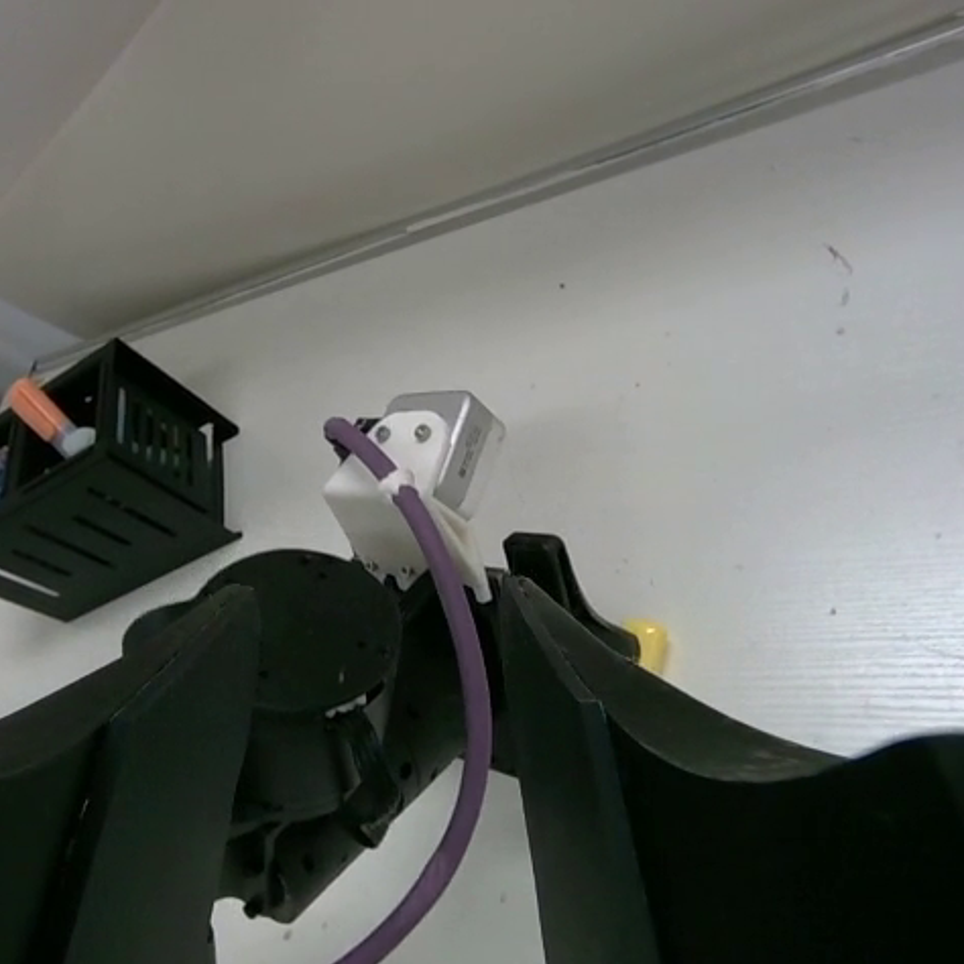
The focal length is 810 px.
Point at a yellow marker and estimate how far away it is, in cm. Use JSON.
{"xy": [653, 639], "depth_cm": 38.9}
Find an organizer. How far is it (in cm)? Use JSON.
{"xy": [92, 523], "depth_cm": 55.8}
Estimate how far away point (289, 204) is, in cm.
68.7
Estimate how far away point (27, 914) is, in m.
0.061
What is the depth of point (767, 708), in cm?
35.6
